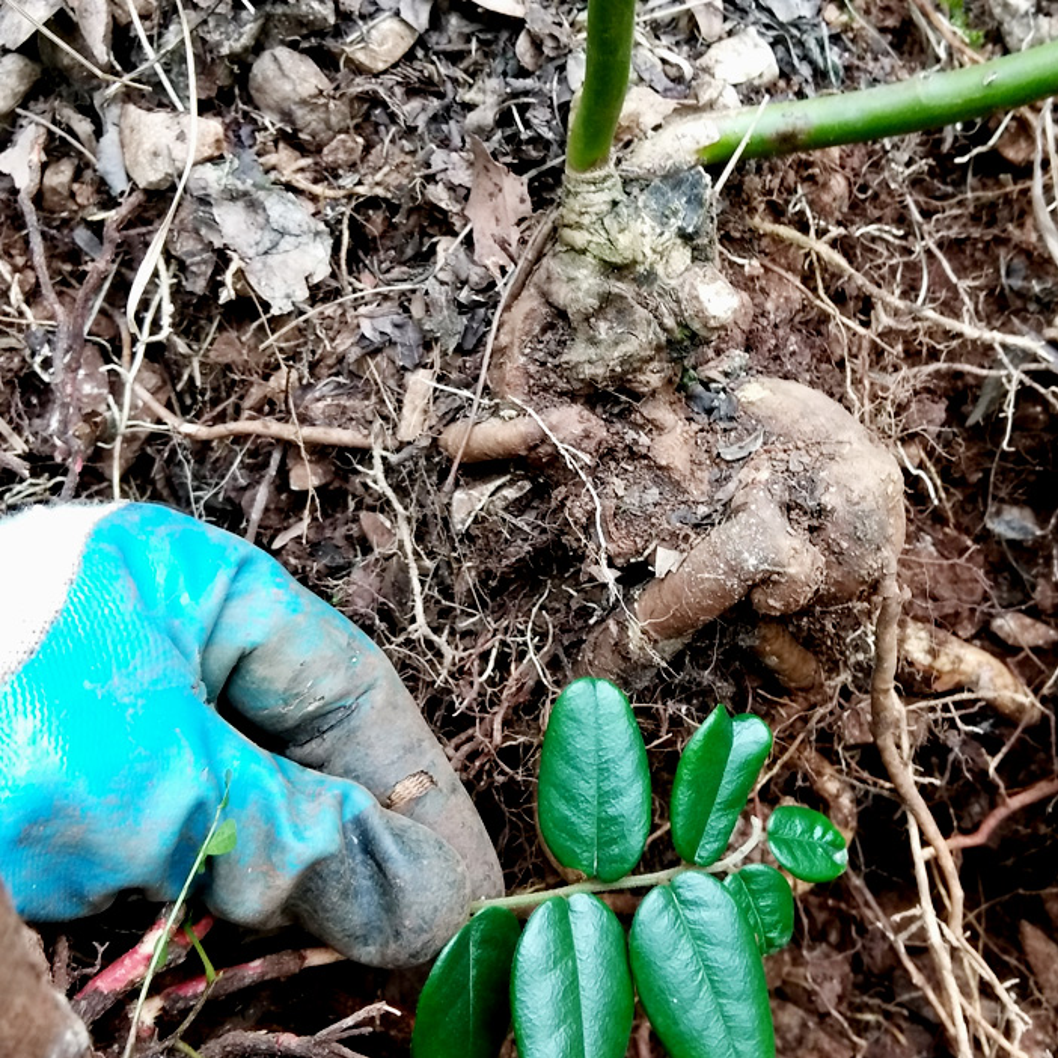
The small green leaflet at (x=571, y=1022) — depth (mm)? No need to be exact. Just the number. 318
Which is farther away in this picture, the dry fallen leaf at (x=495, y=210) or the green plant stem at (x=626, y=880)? dry fallen leaf
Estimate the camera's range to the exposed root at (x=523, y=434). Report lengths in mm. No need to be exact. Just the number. 366
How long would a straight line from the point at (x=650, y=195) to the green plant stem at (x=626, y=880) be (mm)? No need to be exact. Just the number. 153
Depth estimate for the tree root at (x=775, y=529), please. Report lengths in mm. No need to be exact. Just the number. 350
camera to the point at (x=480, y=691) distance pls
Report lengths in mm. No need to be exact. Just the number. 381
